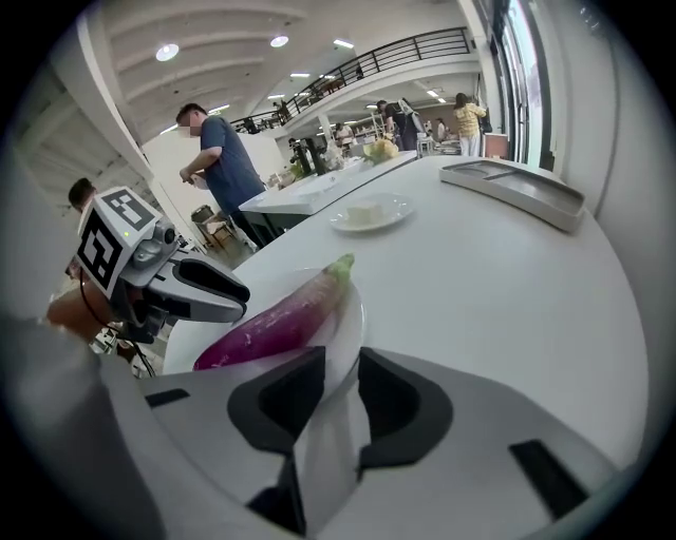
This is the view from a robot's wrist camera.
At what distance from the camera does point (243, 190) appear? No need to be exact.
I'd say 95 centimeters.

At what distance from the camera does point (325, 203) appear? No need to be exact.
I'd say 40 centimeters.

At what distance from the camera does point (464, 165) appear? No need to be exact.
I'd say 33 centimeters.

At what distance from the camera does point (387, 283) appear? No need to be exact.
I'd say 17 centimeters.

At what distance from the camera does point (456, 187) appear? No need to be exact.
I'd say 29 centimeters.

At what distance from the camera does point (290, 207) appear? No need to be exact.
I'd say 43 centimeters.

